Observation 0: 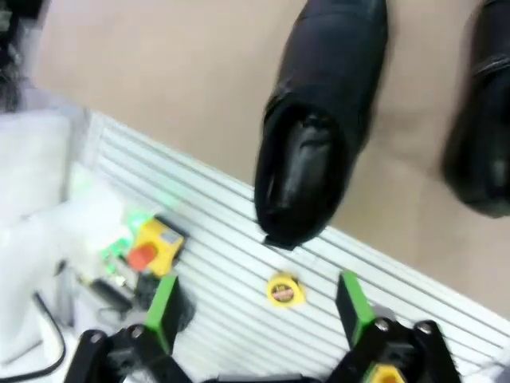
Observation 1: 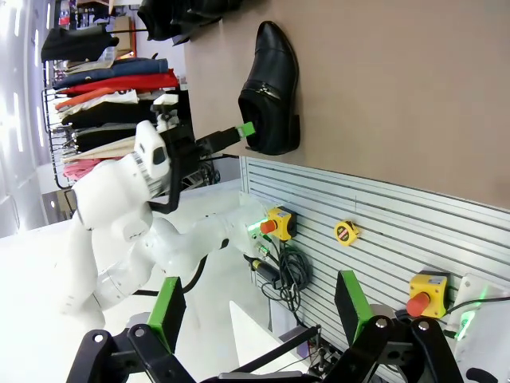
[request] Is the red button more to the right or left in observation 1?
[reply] right
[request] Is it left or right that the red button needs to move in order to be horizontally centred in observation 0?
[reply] right
